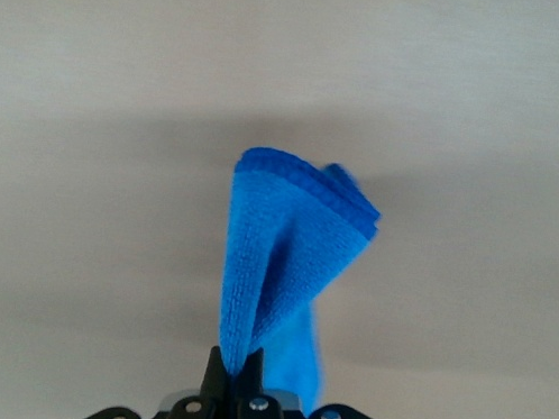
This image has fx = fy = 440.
How much distance separates the camera from the spot at pixel <37, 231> in inches?
=> 13.9
Q: distance between the spot at pixel <139, 413> and the spot at pixel <37, 231> in inches?
=> 7.1
Find the distance between the spot at pixel <487, 311> and the spot at pixel <437, 144>. Answer in inches.
=> 4.7
Is it the spot at pixel <139, 413> or the spot at pixel <161, 179> that's closer to the camera?
=> spot at pixel <161, 179>
